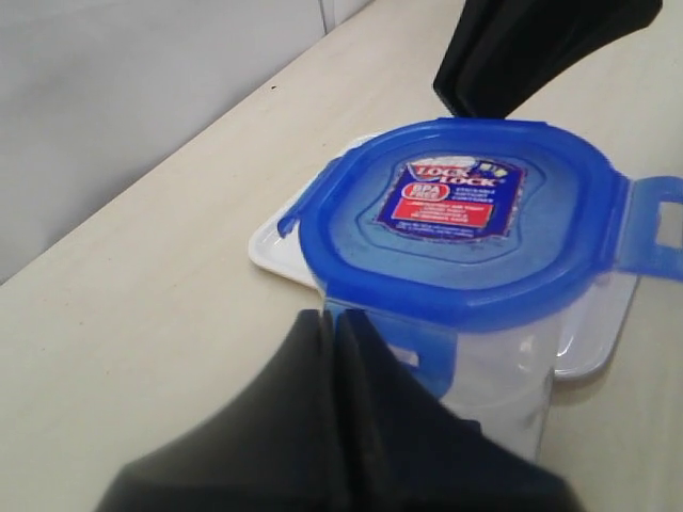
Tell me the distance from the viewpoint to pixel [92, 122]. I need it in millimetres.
about 502 mm
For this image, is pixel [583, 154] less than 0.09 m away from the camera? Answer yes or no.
no
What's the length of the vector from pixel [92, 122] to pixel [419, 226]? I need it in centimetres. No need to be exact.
about 45 cm
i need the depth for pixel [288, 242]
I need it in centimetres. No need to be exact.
about 41 cm
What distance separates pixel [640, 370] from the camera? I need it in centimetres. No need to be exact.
about 28 cm
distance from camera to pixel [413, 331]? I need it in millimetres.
about 125 mm
